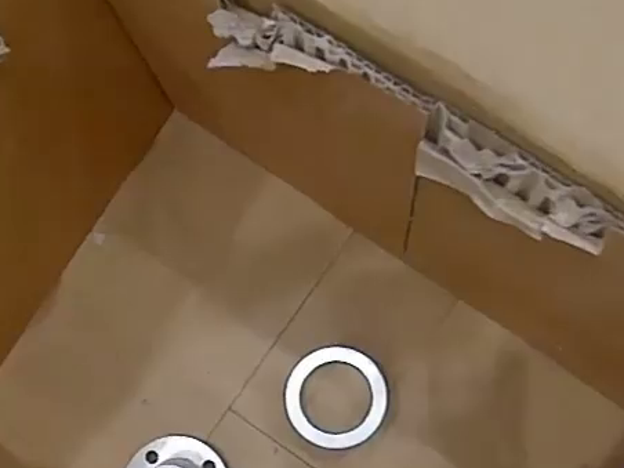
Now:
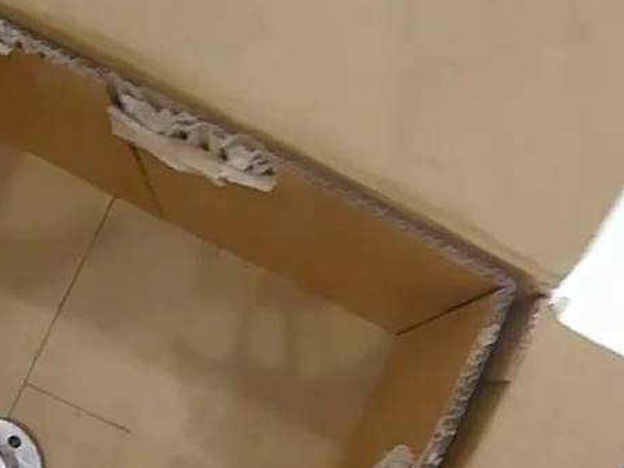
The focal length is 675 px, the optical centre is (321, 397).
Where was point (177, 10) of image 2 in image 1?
[535, 39]
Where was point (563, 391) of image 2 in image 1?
out of view
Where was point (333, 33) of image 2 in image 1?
out of view
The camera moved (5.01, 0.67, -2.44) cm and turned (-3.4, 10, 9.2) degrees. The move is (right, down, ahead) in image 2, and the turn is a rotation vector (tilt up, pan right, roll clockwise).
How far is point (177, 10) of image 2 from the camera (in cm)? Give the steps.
Same point in image 1: (535, 39)
Lens distortion: too large to triangulate
Estimated depth ~ 18.6 cm
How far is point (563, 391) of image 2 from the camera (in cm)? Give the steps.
Same point in image 1: out of view, so can't triangulate
Estimated depth ~ 20.9 cm
